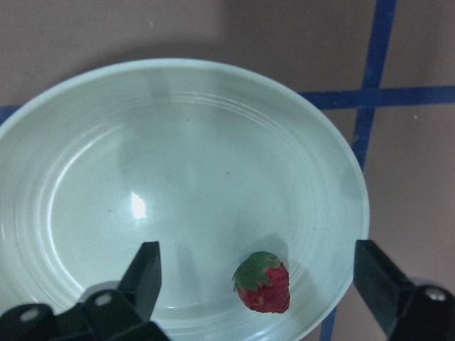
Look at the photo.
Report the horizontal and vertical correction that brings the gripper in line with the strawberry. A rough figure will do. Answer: It needs 4 mm to the right and 28 mm down.
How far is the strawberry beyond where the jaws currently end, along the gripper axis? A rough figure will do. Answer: The strawberry is 24 mm ahead.
